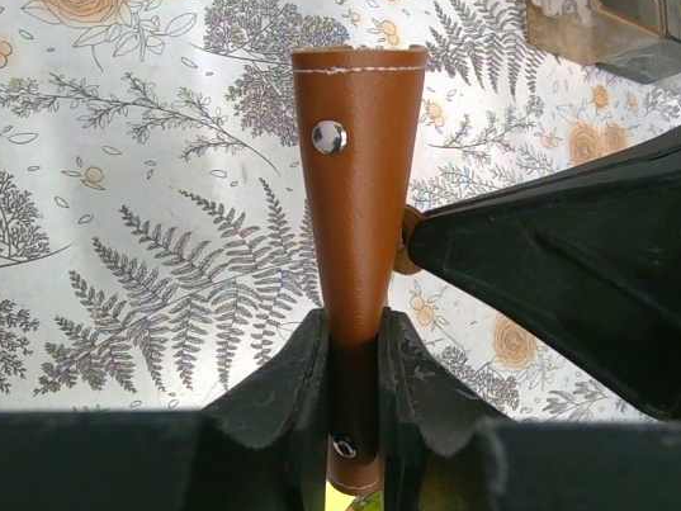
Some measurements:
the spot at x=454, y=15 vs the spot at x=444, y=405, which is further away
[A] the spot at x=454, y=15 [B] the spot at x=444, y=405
A
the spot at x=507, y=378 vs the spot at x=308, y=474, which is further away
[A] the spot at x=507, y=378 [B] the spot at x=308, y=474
A
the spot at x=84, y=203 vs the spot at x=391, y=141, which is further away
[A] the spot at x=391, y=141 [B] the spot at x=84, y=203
B
